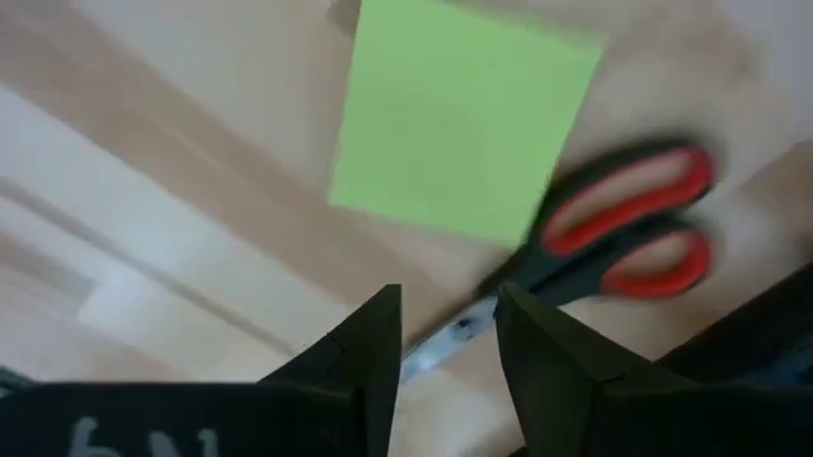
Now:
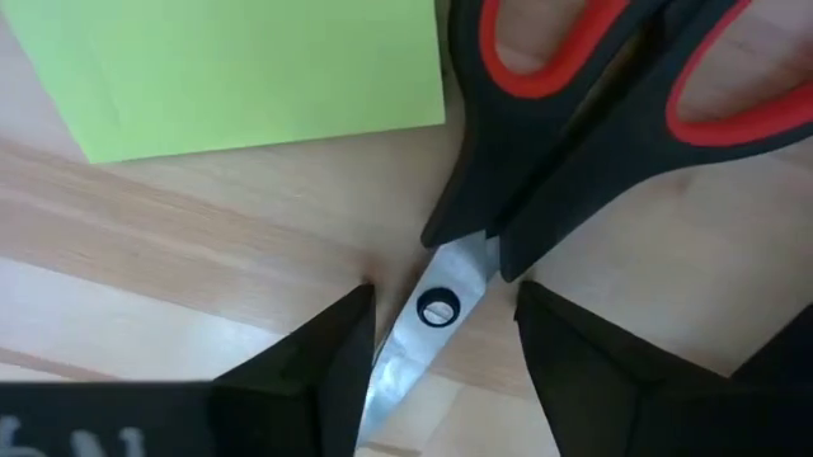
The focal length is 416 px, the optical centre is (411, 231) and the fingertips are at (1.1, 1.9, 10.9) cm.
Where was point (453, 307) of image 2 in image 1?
[470, 332]
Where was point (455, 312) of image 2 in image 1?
[470, 335]
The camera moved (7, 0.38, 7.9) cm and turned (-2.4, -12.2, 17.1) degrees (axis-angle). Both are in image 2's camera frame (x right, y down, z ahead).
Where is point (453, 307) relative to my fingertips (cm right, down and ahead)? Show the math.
In image 1: (470, 332)
Lens distortion: small
With the camera's turn undone = (470, 332) rotated by (2.4, 12.2, -17.1) degrees = (589, 283)
Disparity in x = 589 - 453 = 136 px
Pixels from centre = 589 - 411 = 178 px
Depth = (focal length × move right - pixels from centre × move ahead) / disparity = (416 × 7 - 178 × 7.9) / 136 = (2912 - 1406.2) / 136 = 1505.8 / 136 = 11.1 cm
Right of the camera = (x - centre x) × depth / focal length = (453 - 411) × 11.1 / 416 = 1.1 cm
Down from the camera = (y - centre y) × depth / focal length = (307 - 231) × 11.1 / 416 = 2.0 cm
From the fingertips = (right, down, depth) - fingertips = (1.1, 2.0, 11.1) - (1.1, 1.9, 10.9) = (0.0, 0.1, 0.2) cm
Would closing now pinch that exact spot? yes
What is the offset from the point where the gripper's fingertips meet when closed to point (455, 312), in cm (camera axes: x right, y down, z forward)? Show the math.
In image 1: (470, 335)
Lens distortion: small
With the camera's turn undone = (470, 335) rotated by (2.4, 12.2, -17.1) degrees = (590, 286)
Disparity in x = 590 - 455 = 135 px
Pixels from centre = 590 - 411 = 179 px
Depth = (focal length × move right - pixels from centre × move ahead) / disparity = (416 × 7 - 179 × 7.9) / 135 = (2912 - 1414.1) / 135 = 1497.9 / 135 = 11.1 cm
Right of the camera = (x - centre x) × depth / focal length = (455 - 411) × 11.1 / 416 = 1.2 cm
Down from the camera = (y - centre y) × depth / focal length = (312 - 231) × 11.1 / 416 = 2.2 cm
From the fingertips = (right, down, depth) - fingertips = (1.2, 2.2, 11.1) - (1.1, 1.9, 10.9) = (0.1, 0.3, 0.2) cm
Would closing now pinch that exact spot? yes
